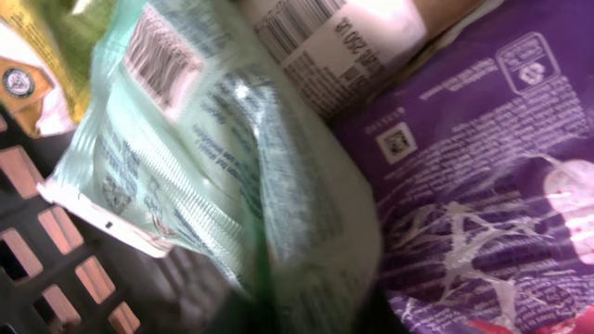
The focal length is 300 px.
Question: Please report the distance between the lens and the yellow pack at 37,46.
a) 2.8 in
b) 3.9 in
Answer: b)

Question: Between the yellow pack at 37,46 and the surface at 366,15, what's the distance?
a) 3.0 in
b) 5.9 in
c) 4.2 in
Answer: c)

Question: Find the depth of the surface at 32,83.
a) 6.3 in
b) 4.2 in
c) 9.4 in
d) 14.1 in
Answer: b)

Question: camera to the surface at 67,305 distance pls
a) 3.4 in
b) 1.9 in
c) 6.2 in
d) 1.0 in
Answer: c)

Question: depth of the surface at 318,24
a) 6.3 in
b) 1.7 in
c) 3.2 in
d) 12.3 in
Answer: c)

Question: Is the surface at 366,15 nearer the camera than the surface at 34,183 is?
a) No
b) Yes
Answer: b)

